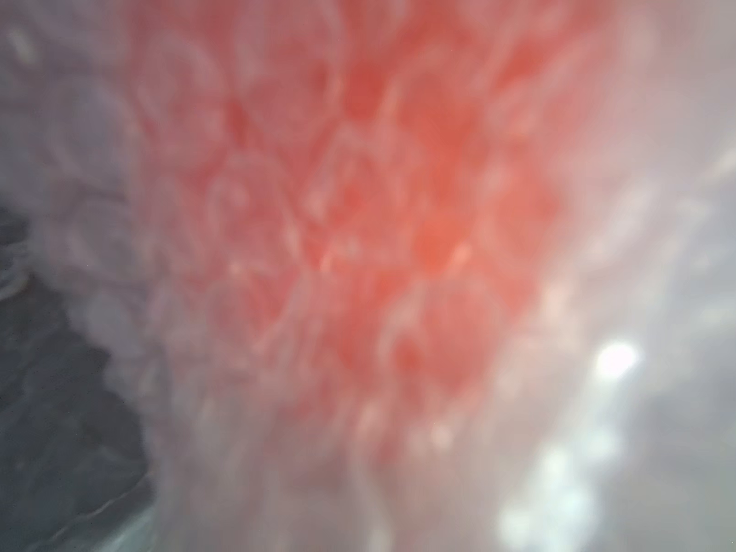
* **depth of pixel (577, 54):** 81mm
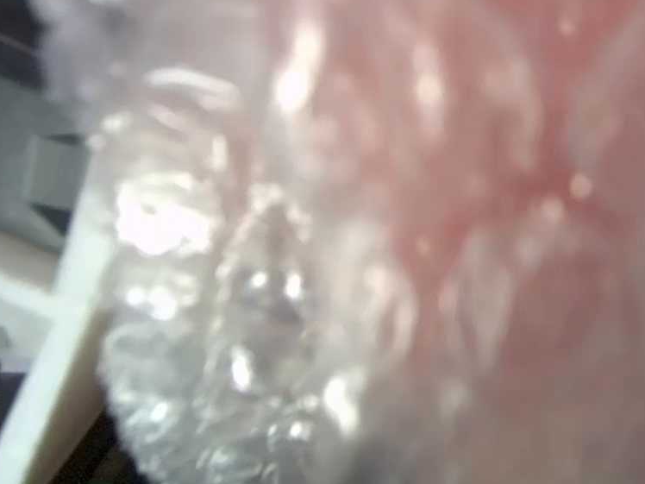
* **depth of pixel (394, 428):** 74mm
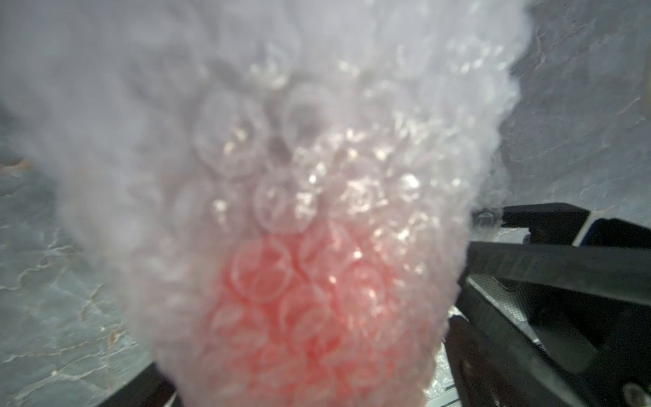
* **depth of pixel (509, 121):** 153mm
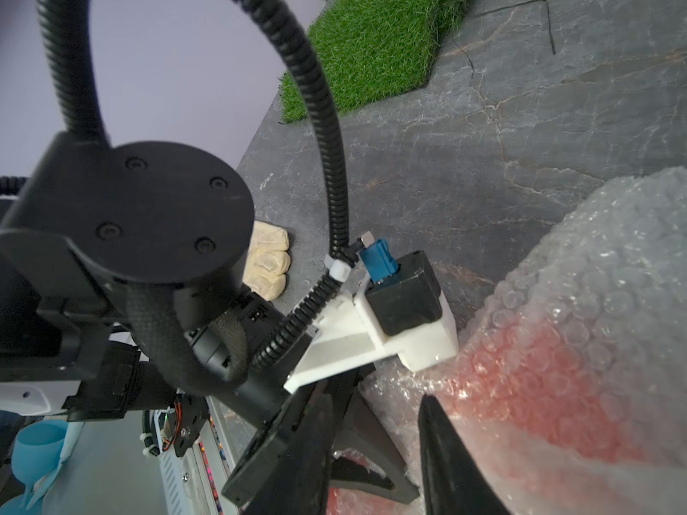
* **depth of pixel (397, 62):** 362mm
